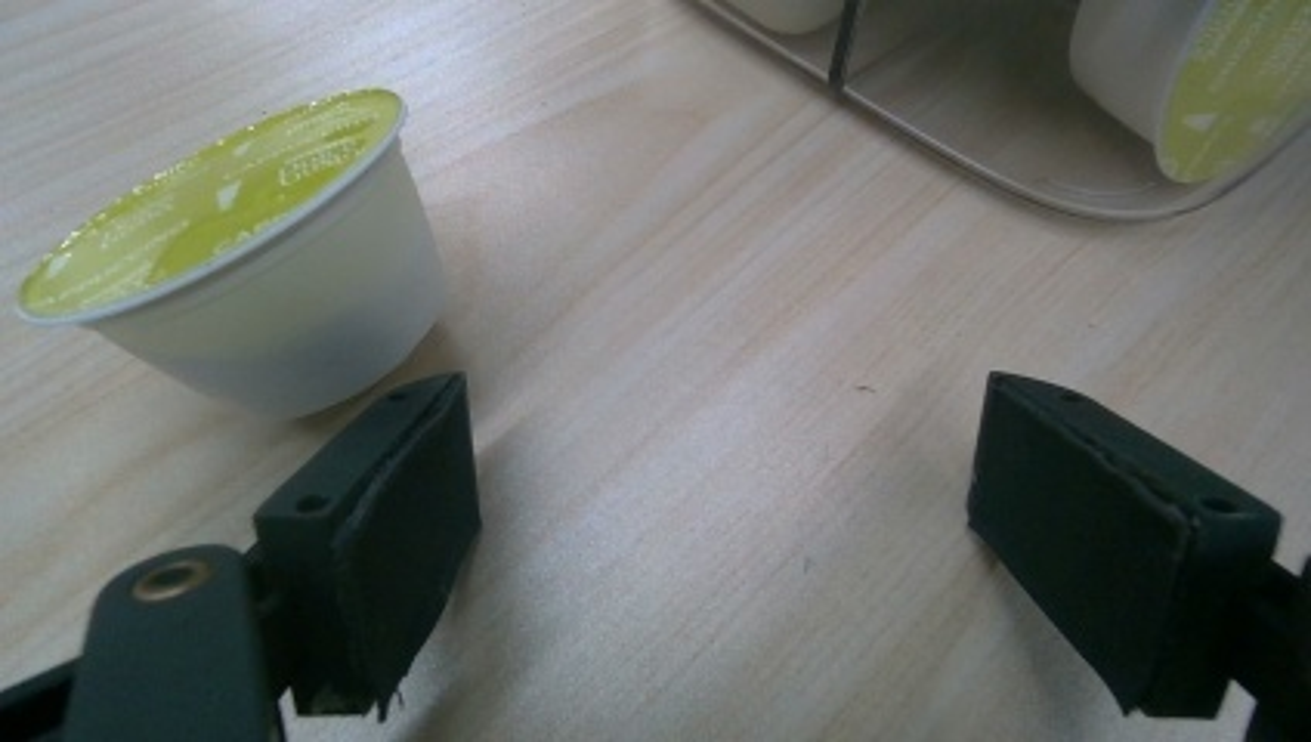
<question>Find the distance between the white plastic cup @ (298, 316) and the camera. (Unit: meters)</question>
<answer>0.089 meters</answer>
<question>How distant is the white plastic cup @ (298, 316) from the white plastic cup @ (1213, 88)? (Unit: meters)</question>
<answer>0.149 meters</answer>
